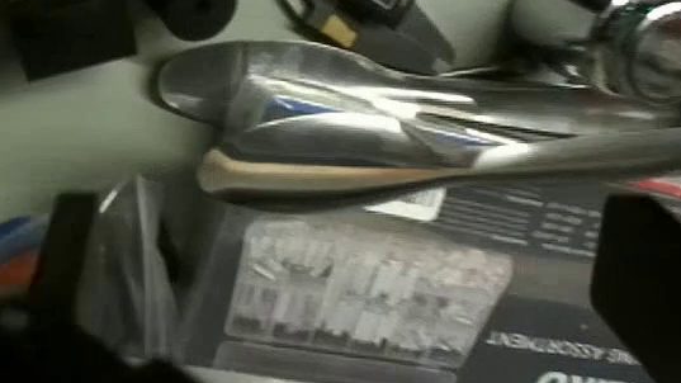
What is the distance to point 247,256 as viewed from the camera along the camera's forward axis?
1.031 feet

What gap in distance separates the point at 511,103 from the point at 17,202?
178 mm

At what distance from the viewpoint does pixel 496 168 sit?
0.317m

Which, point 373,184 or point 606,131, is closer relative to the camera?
point 373,184

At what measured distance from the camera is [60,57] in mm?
263

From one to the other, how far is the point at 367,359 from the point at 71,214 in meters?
0.221

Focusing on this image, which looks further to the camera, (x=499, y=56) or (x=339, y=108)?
(x=499, y=56)

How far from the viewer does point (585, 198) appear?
356 mm

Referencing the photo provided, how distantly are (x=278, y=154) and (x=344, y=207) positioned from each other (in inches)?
1.26

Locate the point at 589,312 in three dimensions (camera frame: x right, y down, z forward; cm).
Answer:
(9.1, 4.4, 37.9)

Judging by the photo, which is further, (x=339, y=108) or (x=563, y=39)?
(x=563, y=39)

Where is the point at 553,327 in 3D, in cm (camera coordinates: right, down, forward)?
(7.7, 5.0, 37.5)

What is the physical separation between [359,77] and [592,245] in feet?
0.361

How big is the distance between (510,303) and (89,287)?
253 millimetres

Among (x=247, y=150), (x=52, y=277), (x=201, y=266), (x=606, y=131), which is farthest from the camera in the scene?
(x=606, y=131)

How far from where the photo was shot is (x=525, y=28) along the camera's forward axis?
0.351m

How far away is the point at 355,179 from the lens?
0.971 feet

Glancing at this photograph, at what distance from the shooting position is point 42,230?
11.84 inches

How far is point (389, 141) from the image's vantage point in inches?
11.70

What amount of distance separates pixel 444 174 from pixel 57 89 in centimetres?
12.9

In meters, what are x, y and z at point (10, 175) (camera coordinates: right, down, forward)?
(-0.111, -0.005, 0.304)

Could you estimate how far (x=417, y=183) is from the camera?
1.003 ft

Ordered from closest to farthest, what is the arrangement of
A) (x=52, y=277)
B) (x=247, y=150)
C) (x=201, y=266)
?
(x=52, y=277)
(x=247, y=150)
(x=201, y=266)
